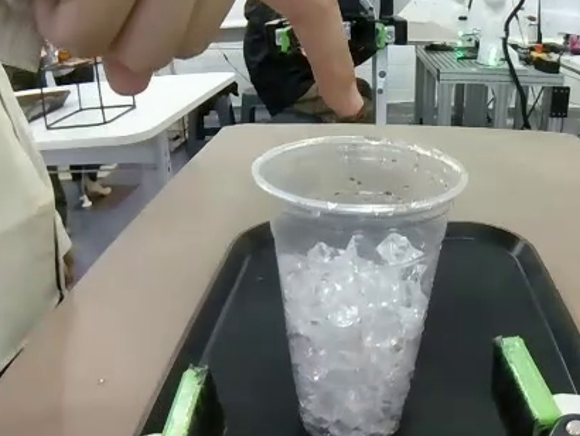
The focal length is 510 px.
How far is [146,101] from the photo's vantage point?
1.01m

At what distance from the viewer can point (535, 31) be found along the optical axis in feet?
8.15

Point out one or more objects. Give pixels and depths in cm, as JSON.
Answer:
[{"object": "cup", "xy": [358, 285], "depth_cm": 20.5}]

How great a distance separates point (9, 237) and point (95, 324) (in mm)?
113

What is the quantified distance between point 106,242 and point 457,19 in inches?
88.59

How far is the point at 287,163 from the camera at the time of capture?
23.7cm

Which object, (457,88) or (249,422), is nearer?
(249,422)

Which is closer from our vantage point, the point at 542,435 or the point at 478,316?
the point at 542,435

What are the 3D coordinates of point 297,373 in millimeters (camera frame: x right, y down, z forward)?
(3, 78, 252)

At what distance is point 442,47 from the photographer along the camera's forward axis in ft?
8.50

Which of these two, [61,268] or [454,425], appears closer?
[454,425]

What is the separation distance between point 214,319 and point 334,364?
0.524ft

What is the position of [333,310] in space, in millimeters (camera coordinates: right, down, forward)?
(18, 39, 215)

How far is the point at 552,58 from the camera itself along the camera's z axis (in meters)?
2.13

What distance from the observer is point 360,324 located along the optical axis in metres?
0.21

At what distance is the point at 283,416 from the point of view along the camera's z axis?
0.28 metres

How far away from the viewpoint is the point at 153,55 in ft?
0.47

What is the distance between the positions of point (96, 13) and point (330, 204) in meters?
0.10
